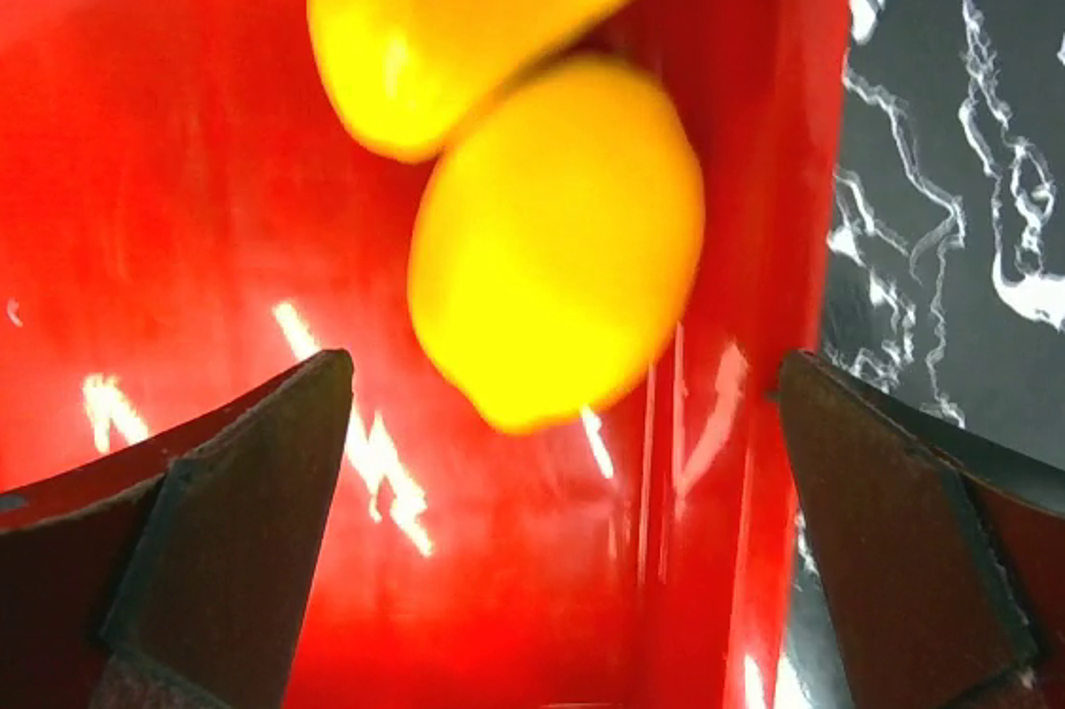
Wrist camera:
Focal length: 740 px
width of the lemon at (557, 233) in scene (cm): 7.9
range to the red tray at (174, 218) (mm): 210
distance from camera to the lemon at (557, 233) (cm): 16.0
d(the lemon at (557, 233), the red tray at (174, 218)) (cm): 12.2
